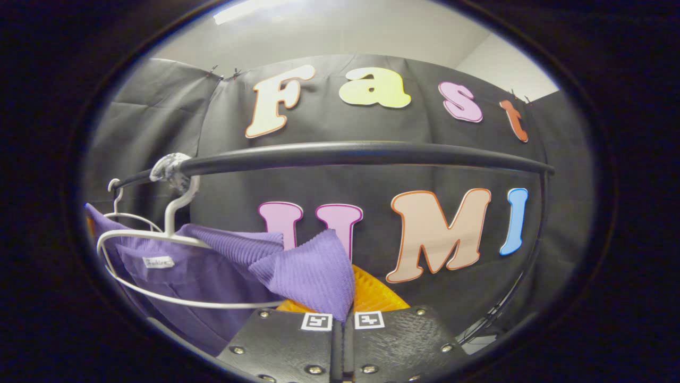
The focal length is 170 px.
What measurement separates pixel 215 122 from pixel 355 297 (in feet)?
2.634

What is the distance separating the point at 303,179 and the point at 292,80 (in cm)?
48.3

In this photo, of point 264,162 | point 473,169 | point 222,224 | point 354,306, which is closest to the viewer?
point 354,306

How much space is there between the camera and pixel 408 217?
40.2 cm

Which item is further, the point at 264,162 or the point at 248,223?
the point at 248,223

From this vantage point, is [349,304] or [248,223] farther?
[248,223]

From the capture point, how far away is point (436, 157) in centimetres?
11.1

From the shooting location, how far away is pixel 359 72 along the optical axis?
48.5cm

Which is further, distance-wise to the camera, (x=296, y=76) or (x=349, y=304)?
(x=296, y=76)

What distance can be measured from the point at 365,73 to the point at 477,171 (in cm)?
56.5

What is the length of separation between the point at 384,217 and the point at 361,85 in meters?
0.507

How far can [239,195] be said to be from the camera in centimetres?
49.0

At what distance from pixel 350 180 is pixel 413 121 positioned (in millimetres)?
298

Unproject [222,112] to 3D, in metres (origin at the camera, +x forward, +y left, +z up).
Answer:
(0.509, 0.509, 0.406)

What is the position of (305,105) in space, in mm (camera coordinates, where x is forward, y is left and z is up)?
(490, 122, 345)

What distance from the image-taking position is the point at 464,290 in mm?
390

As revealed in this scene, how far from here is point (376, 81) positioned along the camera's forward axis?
1.559 ft

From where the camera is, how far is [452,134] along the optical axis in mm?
435

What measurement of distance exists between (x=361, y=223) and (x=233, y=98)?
79.3 cm

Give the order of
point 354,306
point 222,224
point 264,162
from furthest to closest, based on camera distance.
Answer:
point 222,224 → point 264,162 → point 354,306

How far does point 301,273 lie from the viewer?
107mm

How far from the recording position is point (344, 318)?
70mm

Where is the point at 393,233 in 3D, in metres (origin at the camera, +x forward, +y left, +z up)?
(0.425, -0.139, -0.112)
